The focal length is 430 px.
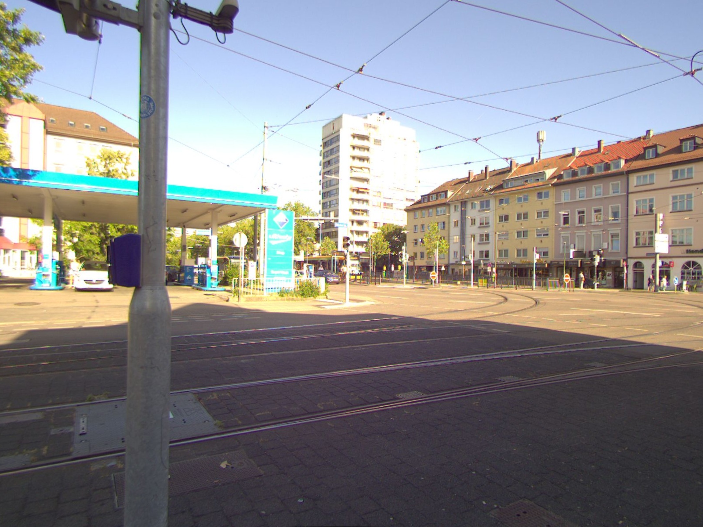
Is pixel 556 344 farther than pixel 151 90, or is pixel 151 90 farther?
pixel 556 344

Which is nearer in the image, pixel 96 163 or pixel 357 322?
pixel 357 322

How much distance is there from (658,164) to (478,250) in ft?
97.1

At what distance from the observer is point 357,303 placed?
17.5 m

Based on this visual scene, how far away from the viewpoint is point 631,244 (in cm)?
5537

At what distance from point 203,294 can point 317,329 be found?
468 inches

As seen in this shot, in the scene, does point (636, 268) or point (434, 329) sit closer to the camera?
point (434, 329)

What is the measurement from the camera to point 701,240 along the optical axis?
162ft

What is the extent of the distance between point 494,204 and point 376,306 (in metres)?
62.6

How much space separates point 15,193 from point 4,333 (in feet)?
57.6

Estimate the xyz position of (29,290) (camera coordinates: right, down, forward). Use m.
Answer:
(-13.53, 1.11, 17.77)

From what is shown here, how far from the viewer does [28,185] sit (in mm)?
19428

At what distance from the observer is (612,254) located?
5715 centimetres

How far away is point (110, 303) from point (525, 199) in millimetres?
64930

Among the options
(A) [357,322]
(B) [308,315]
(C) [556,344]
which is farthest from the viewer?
(B) [308,315]

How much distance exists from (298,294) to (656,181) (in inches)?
2076

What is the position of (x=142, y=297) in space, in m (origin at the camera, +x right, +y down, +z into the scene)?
(-8.46, 1.33, 17.20)

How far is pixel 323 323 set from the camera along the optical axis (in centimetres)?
1049

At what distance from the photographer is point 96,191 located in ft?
67.9

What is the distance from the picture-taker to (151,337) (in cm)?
802

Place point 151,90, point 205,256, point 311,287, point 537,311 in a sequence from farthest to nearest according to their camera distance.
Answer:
point 205,256
point 311,287
point 537,311
point 151,90

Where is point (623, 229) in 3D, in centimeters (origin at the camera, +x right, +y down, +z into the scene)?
(3449, -412, 5603)

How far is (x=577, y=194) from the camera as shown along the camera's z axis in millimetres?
61447
